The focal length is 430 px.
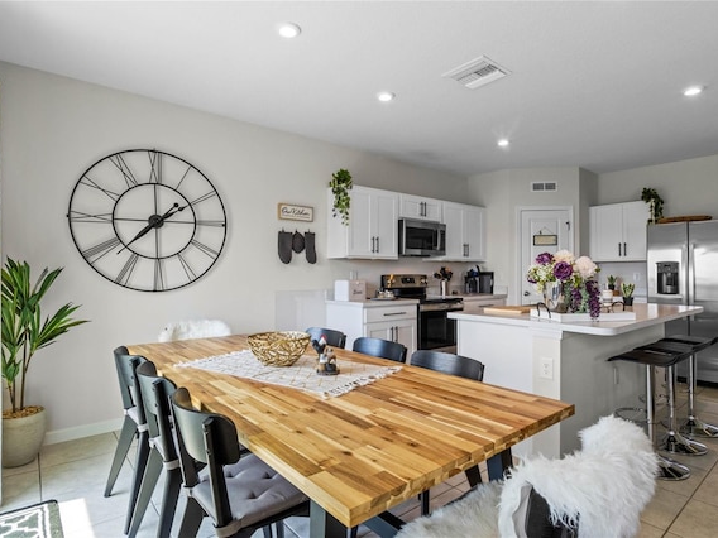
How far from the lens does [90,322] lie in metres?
3.23

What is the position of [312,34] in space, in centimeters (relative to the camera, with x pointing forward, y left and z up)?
(254, 27, 139)

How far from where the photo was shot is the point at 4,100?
2.96 m

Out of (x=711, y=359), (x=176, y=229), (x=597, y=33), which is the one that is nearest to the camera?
(x=597, y=33)

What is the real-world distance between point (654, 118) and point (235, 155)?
3.86 metres

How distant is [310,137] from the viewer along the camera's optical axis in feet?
14.6

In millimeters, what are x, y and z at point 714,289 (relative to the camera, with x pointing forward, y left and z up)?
(4395, -3755, -221)

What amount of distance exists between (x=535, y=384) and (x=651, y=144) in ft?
11.8

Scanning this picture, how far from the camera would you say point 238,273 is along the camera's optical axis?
3.97 m

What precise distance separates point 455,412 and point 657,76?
309cm

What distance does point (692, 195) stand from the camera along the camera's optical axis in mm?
5167

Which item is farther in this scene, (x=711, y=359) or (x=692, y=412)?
(x=711, y=359)

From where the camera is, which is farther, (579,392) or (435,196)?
(435,196)

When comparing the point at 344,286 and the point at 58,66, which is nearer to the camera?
the point at 58,66

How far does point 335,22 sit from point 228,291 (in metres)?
2.43

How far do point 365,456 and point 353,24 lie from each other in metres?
2.32

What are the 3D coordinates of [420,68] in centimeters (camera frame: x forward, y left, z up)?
(295, -43, 139)

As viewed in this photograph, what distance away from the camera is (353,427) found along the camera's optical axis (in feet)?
4.06

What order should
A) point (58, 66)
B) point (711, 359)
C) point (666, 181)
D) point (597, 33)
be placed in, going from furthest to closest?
point (666, 181), point (711, 359), point (58, 66), point (597, 33)

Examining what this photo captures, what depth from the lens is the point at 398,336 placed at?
4.49m

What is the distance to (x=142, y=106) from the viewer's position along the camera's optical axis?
3494 mm

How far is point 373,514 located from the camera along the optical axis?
84cm

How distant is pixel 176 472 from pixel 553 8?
2867 millimetres
